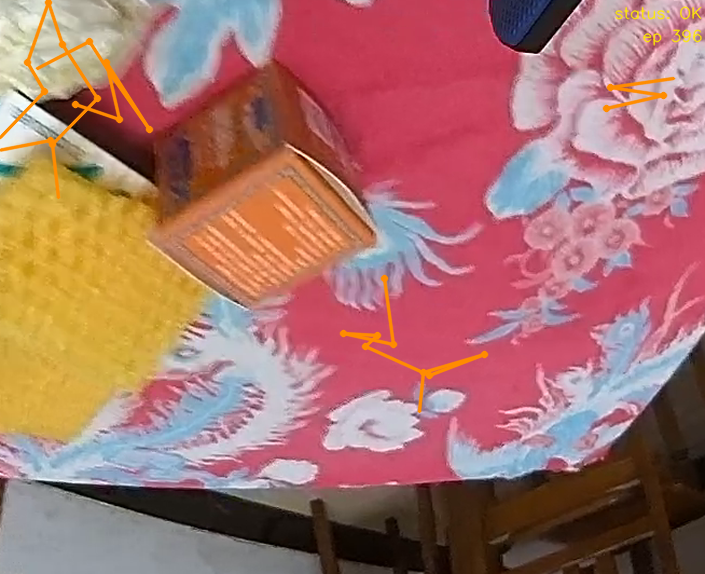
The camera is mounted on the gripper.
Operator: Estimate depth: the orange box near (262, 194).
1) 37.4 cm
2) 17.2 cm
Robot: 2
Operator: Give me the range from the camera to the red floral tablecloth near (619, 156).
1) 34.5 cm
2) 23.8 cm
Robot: 2
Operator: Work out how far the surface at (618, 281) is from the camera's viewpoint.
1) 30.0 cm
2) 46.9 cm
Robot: 1
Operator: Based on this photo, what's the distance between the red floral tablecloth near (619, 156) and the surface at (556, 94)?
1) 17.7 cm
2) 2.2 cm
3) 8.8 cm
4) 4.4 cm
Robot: 4
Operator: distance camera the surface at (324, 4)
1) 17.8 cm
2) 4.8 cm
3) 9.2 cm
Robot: 1
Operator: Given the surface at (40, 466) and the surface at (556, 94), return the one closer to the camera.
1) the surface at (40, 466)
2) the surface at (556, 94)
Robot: 2
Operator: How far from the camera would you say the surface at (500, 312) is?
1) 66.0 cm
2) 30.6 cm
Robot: 2
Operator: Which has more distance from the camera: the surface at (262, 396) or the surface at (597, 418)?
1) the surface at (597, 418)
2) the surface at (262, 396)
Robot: 1
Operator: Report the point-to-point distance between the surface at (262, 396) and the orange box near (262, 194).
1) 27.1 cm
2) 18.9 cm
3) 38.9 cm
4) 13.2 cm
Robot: 2
